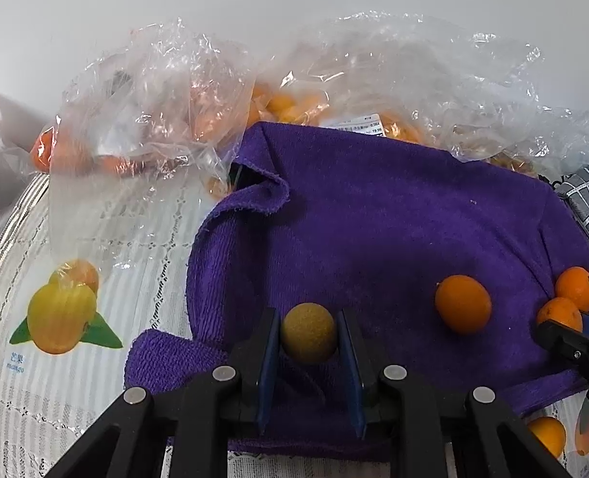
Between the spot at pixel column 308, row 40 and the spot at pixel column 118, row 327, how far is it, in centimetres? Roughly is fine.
29 centimetres.
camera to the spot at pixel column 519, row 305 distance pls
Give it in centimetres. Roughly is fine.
17 centimetres.
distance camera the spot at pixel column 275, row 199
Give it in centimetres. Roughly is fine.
17 centimetres.
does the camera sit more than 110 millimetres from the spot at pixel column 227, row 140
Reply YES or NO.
YES.
